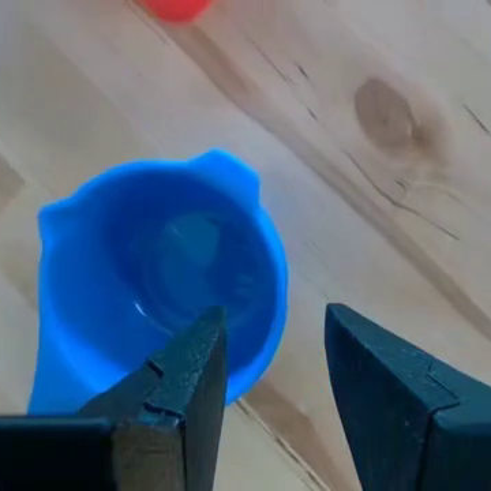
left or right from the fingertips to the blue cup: left
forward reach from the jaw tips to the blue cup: 59 millimeters
